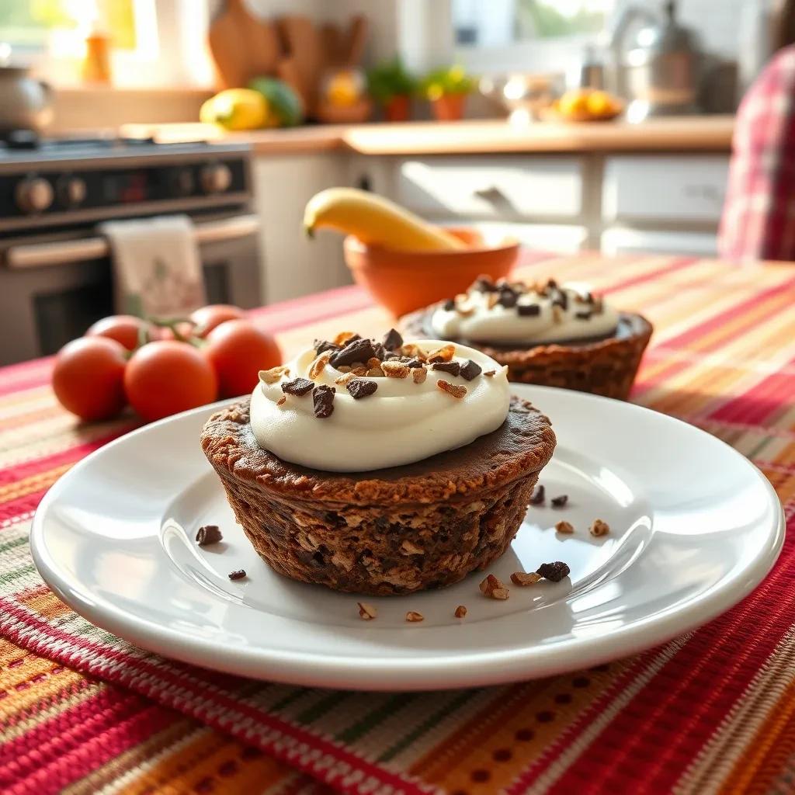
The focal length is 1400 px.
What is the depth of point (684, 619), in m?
0.373
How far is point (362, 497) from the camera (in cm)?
41.0
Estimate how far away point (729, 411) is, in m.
0.585
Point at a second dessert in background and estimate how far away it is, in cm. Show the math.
Location: (543, 334)
Endpoints: (405, 315), (641, 355)
Apparent size = √((641 - 405)² + (355 - 315)²) = 239 px
Physical size ≈ 9.7 cm
Distance = focal length × physical size / apparent size = 1400 × 9.7 / 239 = 56.8 cm
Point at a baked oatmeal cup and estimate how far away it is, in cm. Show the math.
Location: (380, 463)
Endpoints: (216, 470), (550, 456)
Apparent size = √((550 - 216)² + (470 - 456)²) = 334 px
Physical size ≈ 10.2 cm
Distance = focal length × physical size / apparent size = 1400 × 10.2 / 334 = 42.8 cm
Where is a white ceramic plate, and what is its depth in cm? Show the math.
Location: (321, 630)
Endpoints: (43, 574), (777, 546)
Apparent size = √((777 - 43)² + (574 - 546)²) = 735 px
Physical size ≈ 22.1 cm
Distance = focal length × physical size / apparent size = 1400 × 22.1 / 735 = 42.1 cm
